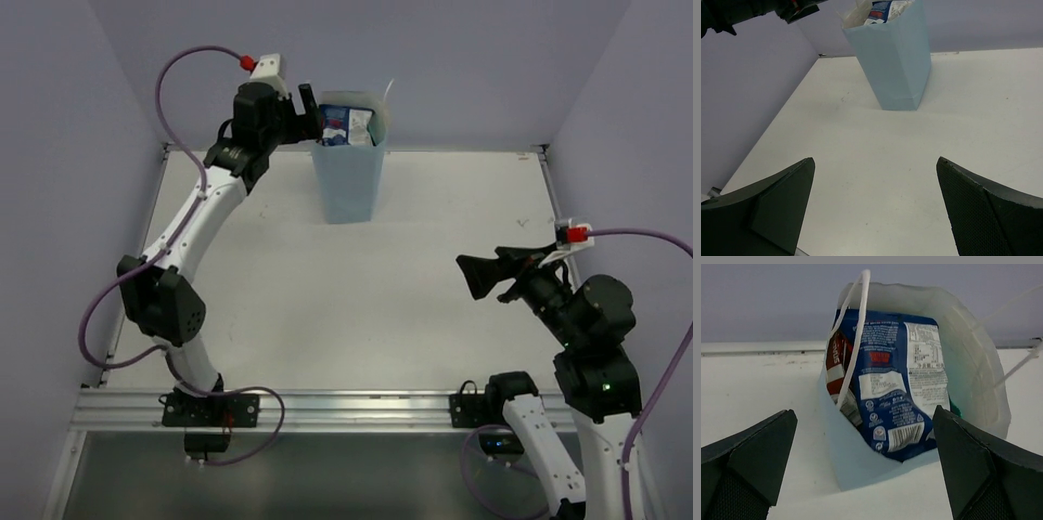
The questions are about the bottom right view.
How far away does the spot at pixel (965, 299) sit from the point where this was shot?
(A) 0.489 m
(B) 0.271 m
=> (A) 0.489 m
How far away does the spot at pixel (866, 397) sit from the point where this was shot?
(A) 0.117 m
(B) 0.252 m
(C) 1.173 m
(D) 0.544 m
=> (B) 0.252 m
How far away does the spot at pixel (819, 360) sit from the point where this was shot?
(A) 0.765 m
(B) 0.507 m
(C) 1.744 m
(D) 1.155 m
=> (B) 0.507 m
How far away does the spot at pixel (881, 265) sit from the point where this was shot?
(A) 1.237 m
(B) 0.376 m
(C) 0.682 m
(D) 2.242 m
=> (B) 0.376 m
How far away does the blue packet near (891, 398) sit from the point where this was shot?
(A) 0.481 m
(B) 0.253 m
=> (B) 0.253 m
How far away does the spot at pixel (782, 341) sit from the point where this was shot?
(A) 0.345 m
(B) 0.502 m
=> (B) 0.502 m
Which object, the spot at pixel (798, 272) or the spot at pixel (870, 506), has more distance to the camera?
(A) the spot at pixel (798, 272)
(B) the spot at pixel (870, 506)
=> (B) the spot at pixel (870, 506)
